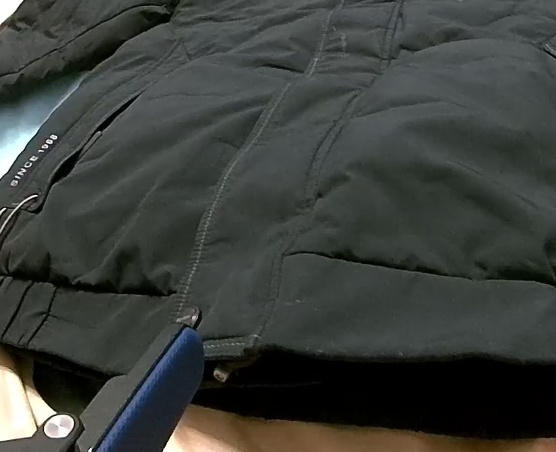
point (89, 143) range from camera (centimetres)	29.7
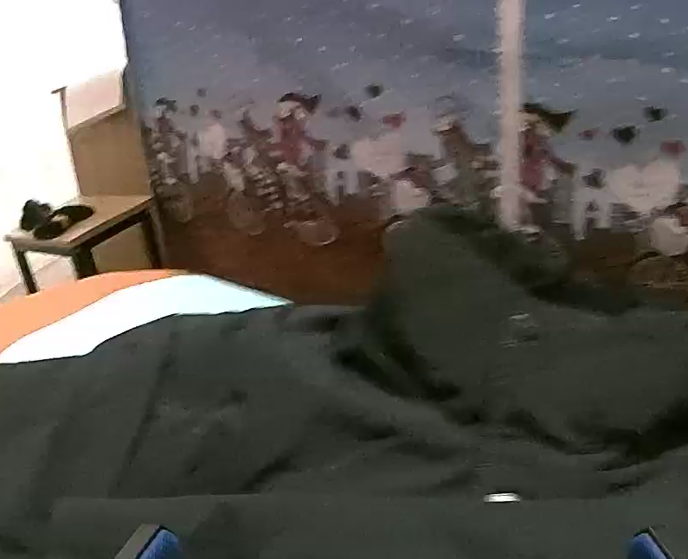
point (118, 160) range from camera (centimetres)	125.8
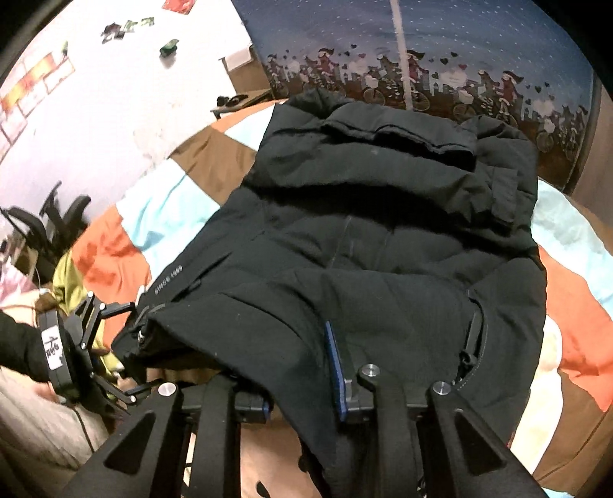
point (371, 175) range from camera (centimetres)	27.0
